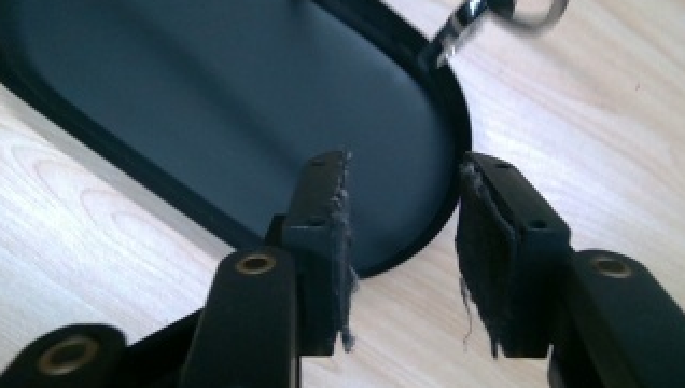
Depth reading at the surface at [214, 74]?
Roughly 27.6cm

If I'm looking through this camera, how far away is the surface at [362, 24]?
Roughly 28.0cm

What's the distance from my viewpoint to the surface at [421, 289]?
Roughly 27.7cm

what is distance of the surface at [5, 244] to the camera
Roughly 26.4cm

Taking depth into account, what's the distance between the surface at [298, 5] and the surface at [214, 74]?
Roughly 6.6cm

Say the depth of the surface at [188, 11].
Roughly 27.7cm

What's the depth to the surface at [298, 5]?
Roughly 28.1cm

